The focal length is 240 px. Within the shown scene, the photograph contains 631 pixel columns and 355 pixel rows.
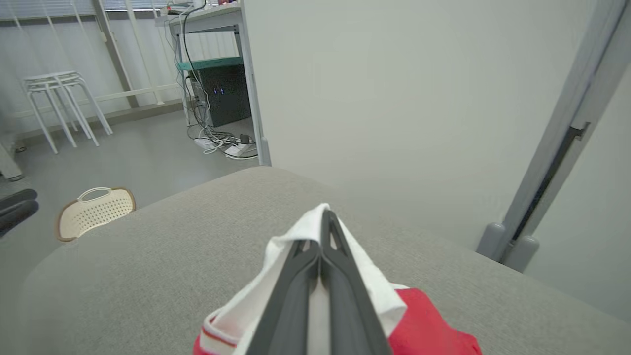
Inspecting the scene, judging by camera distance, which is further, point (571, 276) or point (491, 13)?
point (571, 276)

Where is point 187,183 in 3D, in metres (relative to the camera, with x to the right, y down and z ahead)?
(-0.706, -0.078, 1.338)

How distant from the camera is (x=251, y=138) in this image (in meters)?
1.664

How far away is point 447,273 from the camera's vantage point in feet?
0.995

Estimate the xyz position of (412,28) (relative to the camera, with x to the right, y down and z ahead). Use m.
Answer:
(0.215, -0.373, 0.527)

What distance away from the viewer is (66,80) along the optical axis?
1.657 meters

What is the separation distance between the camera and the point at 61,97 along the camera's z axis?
181.8 centimetres

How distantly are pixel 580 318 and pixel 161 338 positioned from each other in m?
0.448

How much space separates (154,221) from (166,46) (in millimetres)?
2623

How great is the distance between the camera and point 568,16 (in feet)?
1.176

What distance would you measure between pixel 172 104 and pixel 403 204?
2648 mm

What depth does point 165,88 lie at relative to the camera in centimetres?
239.7

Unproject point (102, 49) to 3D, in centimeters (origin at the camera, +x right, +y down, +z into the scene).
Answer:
(-184.6, -128.1, 201.5)

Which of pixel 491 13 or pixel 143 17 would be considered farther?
pixel 143 17

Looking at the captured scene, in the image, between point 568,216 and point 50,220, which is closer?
point 568,216

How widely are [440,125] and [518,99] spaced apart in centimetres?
15.3

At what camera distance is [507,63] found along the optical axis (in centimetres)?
44.0

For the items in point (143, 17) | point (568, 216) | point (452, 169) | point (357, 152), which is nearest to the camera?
point (568, 216)

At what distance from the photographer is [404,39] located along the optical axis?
1.799ft

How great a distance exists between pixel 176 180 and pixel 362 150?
44.44 inches

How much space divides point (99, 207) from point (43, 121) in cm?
177.2

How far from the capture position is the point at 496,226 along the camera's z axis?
56.5cm

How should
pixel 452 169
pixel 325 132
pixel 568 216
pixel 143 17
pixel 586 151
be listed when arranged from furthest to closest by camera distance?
pixel 143 17
pixel 325 132
pixel 452 169
pixel 568 216
pixel 586 151
